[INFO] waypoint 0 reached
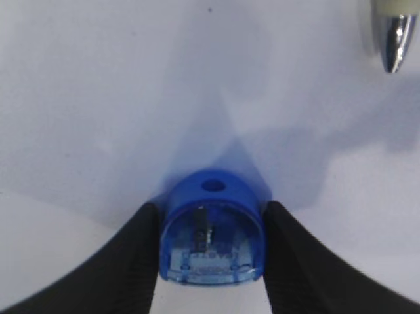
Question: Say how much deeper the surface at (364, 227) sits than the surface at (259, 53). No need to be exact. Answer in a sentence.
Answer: Measured from the camera, the surface at (364, 227) sits behind the surface at (259, 53) by 3 centimetres.

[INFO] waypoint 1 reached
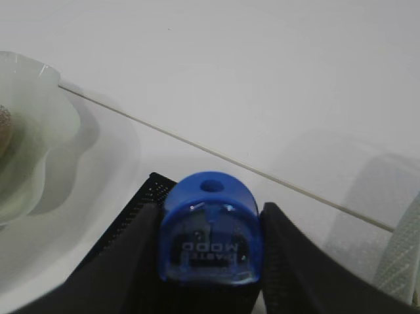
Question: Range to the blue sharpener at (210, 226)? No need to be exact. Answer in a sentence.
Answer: In this image, the depth of the blue sharpener at (210, 226) is roughly 10 centimetres.

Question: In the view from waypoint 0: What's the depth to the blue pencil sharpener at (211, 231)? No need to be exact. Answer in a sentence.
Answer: The camera sees the blue pencil sharpener at (211, 231) at a depth of 10 centimetres.

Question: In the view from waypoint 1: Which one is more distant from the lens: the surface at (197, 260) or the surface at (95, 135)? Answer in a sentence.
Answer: Of the surface at (197, 260) and the surface at (95, 135), the camera is farther from the surface at (95, 135).

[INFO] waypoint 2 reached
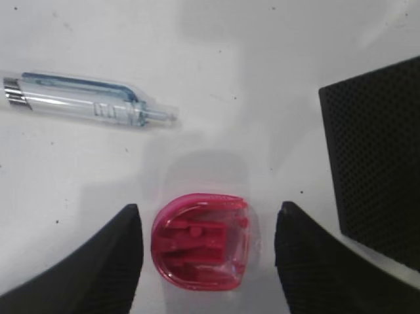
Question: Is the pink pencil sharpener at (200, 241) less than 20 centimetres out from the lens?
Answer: yep

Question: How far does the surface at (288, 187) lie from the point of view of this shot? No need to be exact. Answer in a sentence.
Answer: Looking through the camera, the surface at (288, 187) is about 15 centimetres away.

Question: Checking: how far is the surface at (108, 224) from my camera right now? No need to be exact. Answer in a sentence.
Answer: In camera coordinates, the surface at (108, 224) has a depth of 10 centimetres.

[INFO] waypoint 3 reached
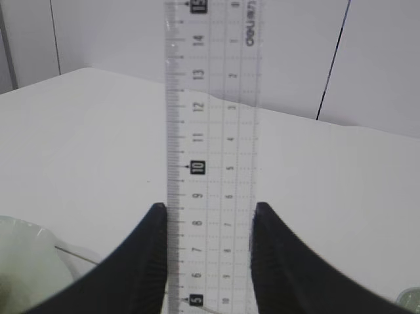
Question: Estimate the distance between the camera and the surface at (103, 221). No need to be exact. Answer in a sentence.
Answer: The camera is separated from the surface at (103, 221) by 42 centimetres.

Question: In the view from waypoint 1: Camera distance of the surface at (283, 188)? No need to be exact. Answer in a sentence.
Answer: Looking through the camera, the surface at (283, 188) is about 29 centimetres away.

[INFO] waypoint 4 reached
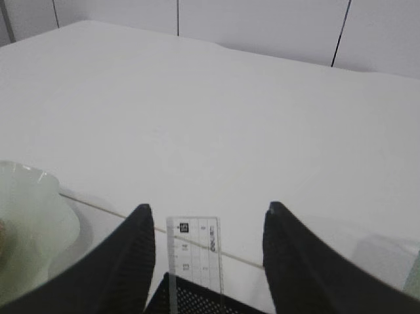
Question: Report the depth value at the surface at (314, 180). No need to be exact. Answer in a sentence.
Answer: The surface at (314, 180) is at a depth of 41 centimetres.

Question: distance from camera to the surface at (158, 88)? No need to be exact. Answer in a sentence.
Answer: Along the camera's viewing axis, the surface at (158, 88) is 60 centimetres out.

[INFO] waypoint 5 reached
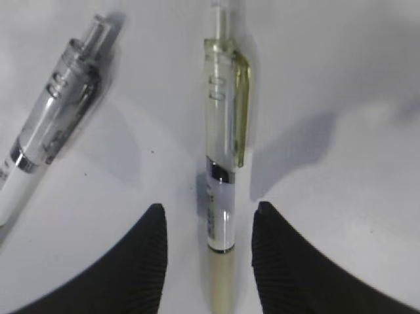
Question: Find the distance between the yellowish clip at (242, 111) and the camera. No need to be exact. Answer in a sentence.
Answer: Looking through the camera, the yellowish clip at (242, 111) is about 12 centimetres away.

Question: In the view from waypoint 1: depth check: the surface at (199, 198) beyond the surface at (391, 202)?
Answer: nope

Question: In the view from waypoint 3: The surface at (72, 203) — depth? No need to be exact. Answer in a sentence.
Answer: From the lens, the surface at (72, 203) is about 45 centimetres away.

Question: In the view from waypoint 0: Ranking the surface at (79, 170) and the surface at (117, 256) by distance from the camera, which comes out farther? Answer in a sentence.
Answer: Of the surface at (79, 170) and the surface at (117, 256), the camera is farther from the surface at (79, 170).

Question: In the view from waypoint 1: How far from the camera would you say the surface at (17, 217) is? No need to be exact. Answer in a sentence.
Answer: The surface at (17, 217) appears at a camera distance of 22 centimetres.

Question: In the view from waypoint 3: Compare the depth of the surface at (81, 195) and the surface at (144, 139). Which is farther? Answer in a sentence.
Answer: As for the surface at (81, 195) and the surface at (144, 139), the farther away is the surface at (144, 139).

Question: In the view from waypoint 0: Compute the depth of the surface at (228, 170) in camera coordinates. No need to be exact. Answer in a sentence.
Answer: The depth of the surface at (228, 170) is 11 centimetres.

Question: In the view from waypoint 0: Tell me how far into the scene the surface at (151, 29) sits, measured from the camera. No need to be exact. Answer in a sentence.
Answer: The image puts the surface at (151, 29) at a depth of 9 centimetres.

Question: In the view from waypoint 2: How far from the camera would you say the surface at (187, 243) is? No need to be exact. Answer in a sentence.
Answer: The depth of the surface at (187, 243) is 13 centimetres.

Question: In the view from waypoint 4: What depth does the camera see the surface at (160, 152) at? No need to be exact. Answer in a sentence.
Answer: The scene depth at the surface at (160, 152) is 44 centimetres.

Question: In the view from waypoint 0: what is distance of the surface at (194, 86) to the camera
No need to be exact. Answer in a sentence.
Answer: The camera sees the surface at (194, 86) at a depth of 10 centimetres.

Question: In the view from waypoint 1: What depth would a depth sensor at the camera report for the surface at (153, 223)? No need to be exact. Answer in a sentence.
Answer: As far as I can tell, the surface at (153, 223) is 10 centimetres from the camera.

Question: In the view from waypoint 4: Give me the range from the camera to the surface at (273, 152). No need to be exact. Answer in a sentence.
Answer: The surface at (273, 152) sits 45 centimetres from the camera.

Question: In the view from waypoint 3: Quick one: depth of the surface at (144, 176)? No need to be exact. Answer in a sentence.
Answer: The distance between the lens and the surface at (144, 176) is 52 centimetres.

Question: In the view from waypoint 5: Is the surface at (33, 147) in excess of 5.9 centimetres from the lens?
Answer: yep

